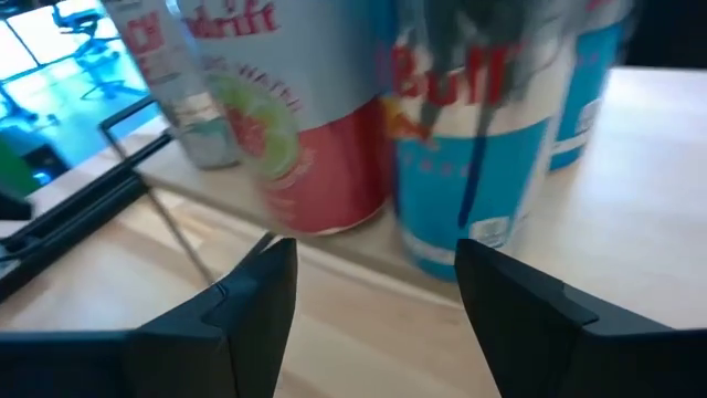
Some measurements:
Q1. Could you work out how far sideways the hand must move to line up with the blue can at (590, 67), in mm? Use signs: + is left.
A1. -78

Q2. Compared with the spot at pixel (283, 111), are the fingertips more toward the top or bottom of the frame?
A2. Bottom

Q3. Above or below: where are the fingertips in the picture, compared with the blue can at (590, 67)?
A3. Below

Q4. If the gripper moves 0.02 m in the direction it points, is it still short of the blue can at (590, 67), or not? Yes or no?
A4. Yes

